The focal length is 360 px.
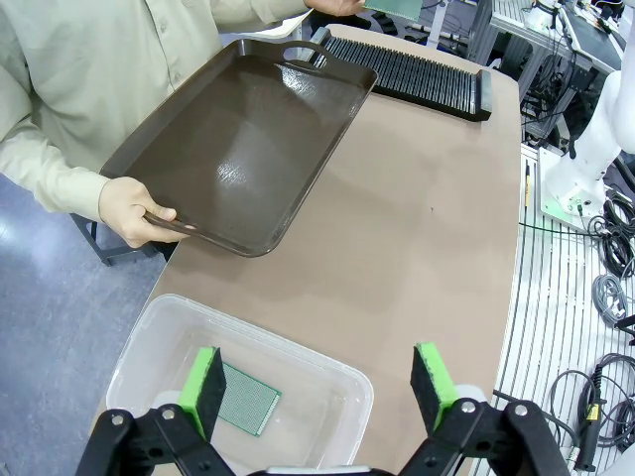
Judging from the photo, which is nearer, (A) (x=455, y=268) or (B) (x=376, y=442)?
(B) (x=376, y=442)

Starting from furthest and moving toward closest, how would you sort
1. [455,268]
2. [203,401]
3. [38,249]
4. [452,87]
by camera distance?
[38,249] → [452,87] → [455,268] → [203,401]

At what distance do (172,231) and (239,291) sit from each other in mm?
182

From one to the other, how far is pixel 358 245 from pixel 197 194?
28.5 cm

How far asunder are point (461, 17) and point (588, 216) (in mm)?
2798

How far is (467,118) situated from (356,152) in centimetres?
30.6

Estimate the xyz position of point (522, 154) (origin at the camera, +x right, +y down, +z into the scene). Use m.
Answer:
(0.604, -0.261, 0.919)

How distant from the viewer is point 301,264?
0.599 m

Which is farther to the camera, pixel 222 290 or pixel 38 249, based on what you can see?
pixel 38 249

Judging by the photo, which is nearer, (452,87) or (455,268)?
(455,268)

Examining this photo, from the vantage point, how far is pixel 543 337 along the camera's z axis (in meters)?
0.680

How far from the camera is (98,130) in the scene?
1.624 ft

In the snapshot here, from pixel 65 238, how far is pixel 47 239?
14.6 cm

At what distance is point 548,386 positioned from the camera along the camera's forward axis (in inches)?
24.72

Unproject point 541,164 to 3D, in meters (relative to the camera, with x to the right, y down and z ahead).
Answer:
(0.651, -0.229, 0.888)

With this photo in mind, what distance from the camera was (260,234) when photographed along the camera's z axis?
1.482ft

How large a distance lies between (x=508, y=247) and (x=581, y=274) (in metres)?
0.350

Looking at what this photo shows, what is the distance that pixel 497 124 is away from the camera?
2.552 ft

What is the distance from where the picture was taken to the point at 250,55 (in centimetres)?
62.9

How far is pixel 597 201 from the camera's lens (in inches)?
30.34

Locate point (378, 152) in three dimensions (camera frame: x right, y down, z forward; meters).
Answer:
(0.124, -0.186, 0.715)

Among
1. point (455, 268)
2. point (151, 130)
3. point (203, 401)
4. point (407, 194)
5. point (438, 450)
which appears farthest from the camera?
point (407, 194)

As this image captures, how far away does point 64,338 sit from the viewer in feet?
4.434
